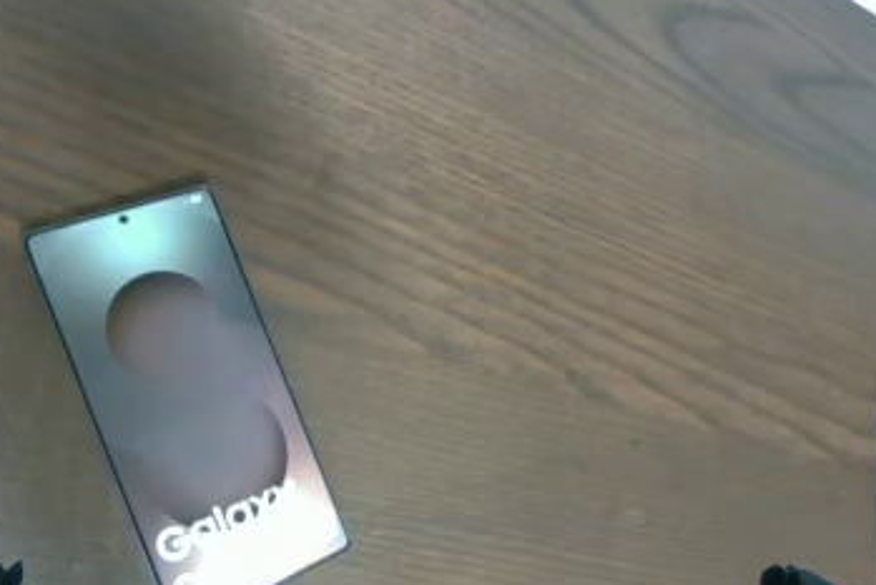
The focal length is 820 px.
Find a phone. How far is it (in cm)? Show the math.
Position in the image: (139, 272)
Endpoints: (98, 437), (279, 367)
Size in pixels = sqrt((279 - 98)^2 + (437 - 367)^2) = 194 px
True size ≈ 7.4 cm
Depth = focal length * true size / size in pixels = 820 * 7.4 / 194 = 31.3 cm
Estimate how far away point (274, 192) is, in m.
0.36
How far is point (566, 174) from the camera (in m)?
0.44
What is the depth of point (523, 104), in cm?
44.0
